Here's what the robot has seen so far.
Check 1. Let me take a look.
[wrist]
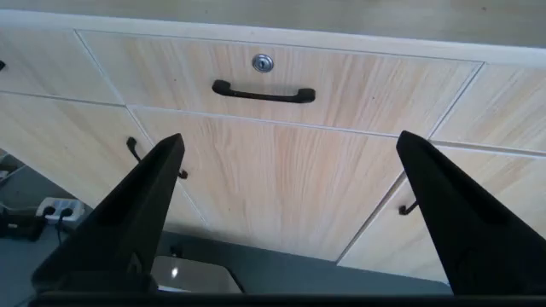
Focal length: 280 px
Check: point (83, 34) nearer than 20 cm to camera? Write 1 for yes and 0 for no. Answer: 0
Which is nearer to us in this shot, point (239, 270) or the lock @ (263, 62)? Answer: lock @ (263, 62)
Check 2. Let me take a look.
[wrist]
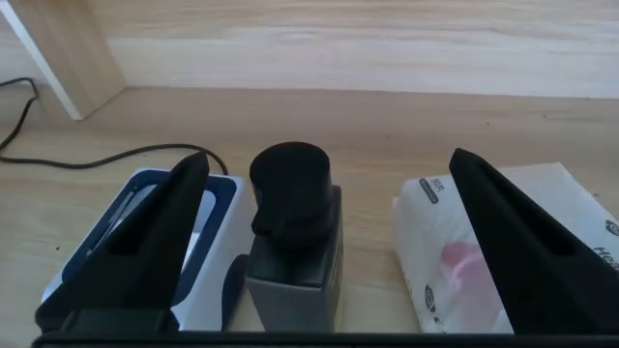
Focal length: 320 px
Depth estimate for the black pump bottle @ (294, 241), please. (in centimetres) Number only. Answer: 13.4
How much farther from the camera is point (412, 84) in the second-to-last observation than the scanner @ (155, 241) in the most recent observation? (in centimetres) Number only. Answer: 22.7
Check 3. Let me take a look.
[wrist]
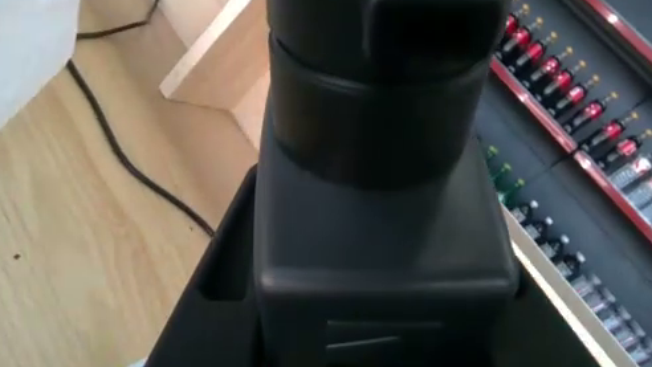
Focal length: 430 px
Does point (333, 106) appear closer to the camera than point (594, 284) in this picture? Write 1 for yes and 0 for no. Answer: 1
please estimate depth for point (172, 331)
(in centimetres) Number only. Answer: 7.5
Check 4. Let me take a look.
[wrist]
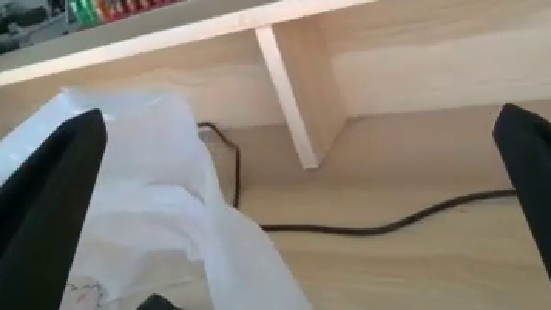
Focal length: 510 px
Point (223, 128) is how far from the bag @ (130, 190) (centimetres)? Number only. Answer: 28.2
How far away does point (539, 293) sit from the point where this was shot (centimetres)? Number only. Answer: 32.2
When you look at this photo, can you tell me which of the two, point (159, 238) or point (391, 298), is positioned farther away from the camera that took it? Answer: point (159, 238)
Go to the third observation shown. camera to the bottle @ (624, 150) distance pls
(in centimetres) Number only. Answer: 173.4
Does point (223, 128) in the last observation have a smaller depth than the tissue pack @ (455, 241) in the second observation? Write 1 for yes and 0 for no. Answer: 0
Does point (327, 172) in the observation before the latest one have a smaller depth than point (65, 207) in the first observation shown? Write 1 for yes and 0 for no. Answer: 1
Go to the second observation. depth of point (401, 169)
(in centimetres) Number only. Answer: 36.2
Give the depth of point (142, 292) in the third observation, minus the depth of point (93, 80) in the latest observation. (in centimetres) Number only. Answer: -45.8
